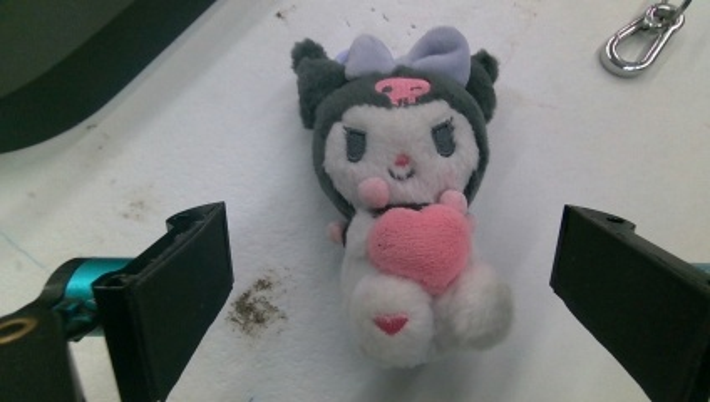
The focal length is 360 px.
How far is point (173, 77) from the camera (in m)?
0.19
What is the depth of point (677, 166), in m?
0.16
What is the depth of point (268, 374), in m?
0.14
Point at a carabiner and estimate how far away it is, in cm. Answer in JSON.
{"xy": [662, 20], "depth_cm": 18.4}
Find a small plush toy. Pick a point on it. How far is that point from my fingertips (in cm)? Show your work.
Where the fingertips would meet: at (386, 224), depth ≈ 11.4 cm
Small plush toy: at (397, 113), depth ≈ 11.7 cm
Forward = object depth - fingertip depth = 11.7 - 11.4 = 0.3 cm
Right of the fingertips ≈ 0.4 cm
Down from the fingertips ≈ -3.6 cm
Distance = √(forward² + right² + down²) = √(0.3² + 0.4² + (-3.6)²) = 3.6 cm
